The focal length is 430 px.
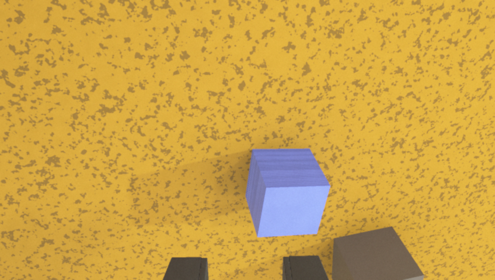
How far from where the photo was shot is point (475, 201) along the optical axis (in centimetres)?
31.4

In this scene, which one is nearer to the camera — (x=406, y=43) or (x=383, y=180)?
(x=406, y=43)

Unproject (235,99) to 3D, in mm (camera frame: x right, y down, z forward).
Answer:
(-6, -22, 229)

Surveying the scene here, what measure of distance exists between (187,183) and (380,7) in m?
0.144

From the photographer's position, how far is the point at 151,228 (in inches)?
10.54

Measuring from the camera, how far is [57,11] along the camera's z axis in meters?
0.188

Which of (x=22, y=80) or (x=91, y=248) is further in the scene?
(x=91, y=248)

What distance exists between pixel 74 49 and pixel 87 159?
0.206 feet

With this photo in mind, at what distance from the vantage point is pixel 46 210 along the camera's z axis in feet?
0.802

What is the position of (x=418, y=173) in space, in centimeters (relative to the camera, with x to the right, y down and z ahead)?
(11.5, 2.2, 28.6)

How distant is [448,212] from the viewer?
1.034 ft

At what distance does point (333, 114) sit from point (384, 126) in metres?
0.036

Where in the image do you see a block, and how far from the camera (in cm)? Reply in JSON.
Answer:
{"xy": [285, 191], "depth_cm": 22.4}

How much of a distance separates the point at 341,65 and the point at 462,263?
229mm

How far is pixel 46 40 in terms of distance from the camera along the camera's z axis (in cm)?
19.3

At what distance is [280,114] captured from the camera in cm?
24.0

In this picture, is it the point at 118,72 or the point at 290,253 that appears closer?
the point at 118,72

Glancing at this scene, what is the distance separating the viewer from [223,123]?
23.5 centimetres
